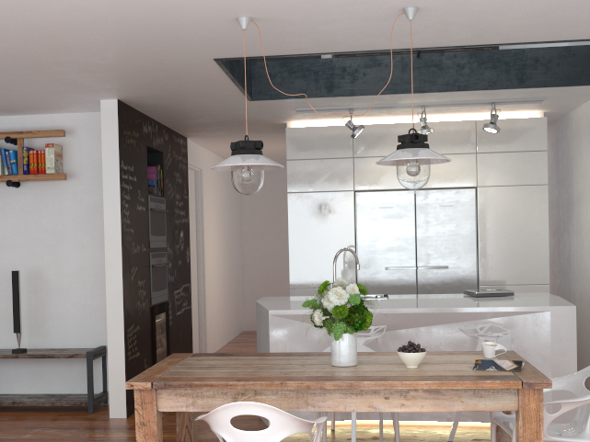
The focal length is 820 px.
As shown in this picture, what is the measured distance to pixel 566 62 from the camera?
20.9 ft

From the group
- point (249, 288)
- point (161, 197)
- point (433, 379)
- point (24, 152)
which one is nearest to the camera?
point (433, 379)

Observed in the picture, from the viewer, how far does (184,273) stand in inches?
334

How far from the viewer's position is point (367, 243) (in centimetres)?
770

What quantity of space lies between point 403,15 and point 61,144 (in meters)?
3.76

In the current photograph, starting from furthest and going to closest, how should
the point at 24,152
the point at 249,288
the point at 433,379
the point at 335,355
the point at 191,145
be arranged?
the point at 249,288 > the point at 191,145 > the point at 24,152 > the point at 335,355 > the point at 433,379

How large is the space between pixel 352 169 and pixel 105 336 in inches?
108

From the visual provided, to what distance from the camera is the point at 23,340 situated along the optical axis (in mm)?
6970

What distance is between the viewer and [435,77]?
6459 mm

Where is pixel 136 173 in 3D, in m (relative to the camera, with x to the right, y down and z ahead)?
(-1.33, -0.40, 6.83)

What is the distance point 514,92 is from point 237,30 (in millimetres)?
2991

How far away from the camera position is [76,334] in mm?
6927

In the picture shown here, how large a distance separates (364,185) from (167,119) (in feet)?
6.29

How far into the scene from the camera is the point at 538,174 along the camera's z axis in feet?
24.8

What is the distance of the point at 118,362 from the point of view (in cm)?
634

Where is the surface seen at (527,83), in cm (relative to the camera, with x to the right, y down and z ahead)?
(179, -106, 640)

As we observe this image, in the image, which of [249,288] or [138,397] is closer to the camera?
[138,397]

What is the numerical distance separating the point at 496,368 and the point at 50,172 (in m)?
4.33

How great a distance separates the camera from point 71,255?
6.95 m

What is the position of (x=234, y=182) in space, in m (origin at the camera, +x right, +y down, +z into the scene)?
(-0.31, -0.19, 4.12)

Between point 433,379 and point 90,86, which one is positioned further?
point 90,86

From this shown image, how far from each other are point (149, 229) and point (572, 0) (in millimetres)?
4209
